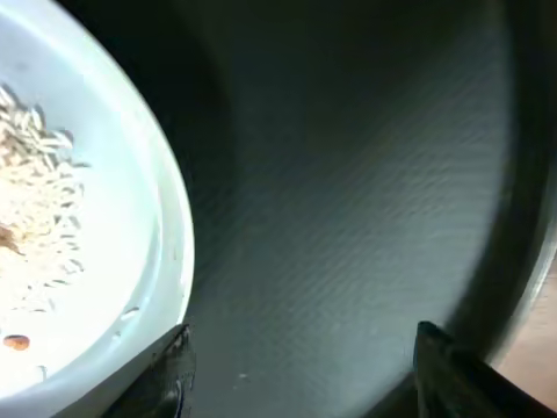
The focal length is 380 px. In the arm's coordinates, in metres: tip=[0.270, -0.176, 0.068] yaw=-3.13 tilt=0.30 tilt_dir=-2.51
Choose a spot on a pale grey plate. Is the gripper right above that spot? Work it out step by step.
Pale grey plate: pixel (118, 232)
Where the gripper would land: (263, 238)
Gap right in the picture ≈ -0.058 m
Gap up in the picture ≈ 0.008 m
Picture right, in the arm's axes = (cos(yaw), sin(yaw)) = (cos(-3.13), sin(-3.13)) = (-1.000, -0.012)
Picture up, in the arm's axes = (-sin(yaw), cos(yaw)) = (0.012, -1.000)
Move = gap right × picture right + gap up × picture up = -0.058 × (-1.000, -0.012) + 0.008 × (0.012, -1.000) = (0.058, -0.007) m
Goal = tip + move = (0.270, -0.176) + (0.058, -0.007) = (0.328, -0.183) m
Distance to move = √(0.058² + (-0.007)²) = 0.058 m
Lined up (within 0.02 m)? 0.058 ≥ 0.02, so no
